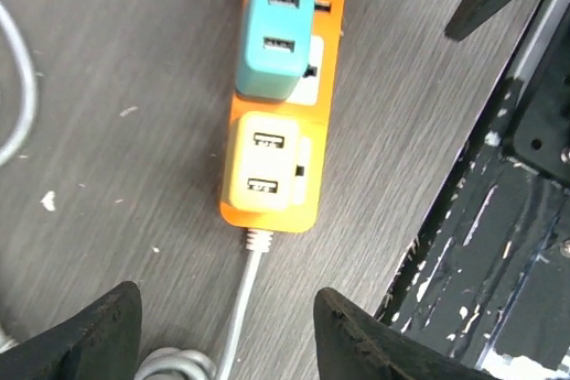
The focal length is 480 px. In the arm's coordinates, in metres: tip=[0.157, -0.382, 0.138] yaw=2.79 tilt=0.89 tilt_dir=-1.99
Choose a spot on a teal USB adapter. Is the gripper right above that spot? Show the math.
Teal USB adapter: pixel (280, 6)
Where the gripper would land: (213, 272)
Gap right in the picture: about 0.024 m
Gap up in the picture: about 0.109 m
Picture right, in the arm's axes = (cos(yaw), sin(yaw)) = (cos(2.79), sin(2.79)) = (-0.939, 0.344)
Picture up, in the arm's axes = (-sin(yaw), cos(yaw)) = (-0.344, -0.939)
Move = gap right * picture right + gap up * picture up = 0.024 * (-0.939, 0.344) + 0.109 * (-0.344, -0.939) = (-0.060, -0.094) m
New position = tip + move = (0.157, -0.382) + (-0.060, -0.094) = (0.097, -0.476) m
Length of the move = sqrt((-0.060)^2 + (-0.094)^2) = 0.112 m
Lined up (within 0.02 m)? 0.112 >= 0.02, so no
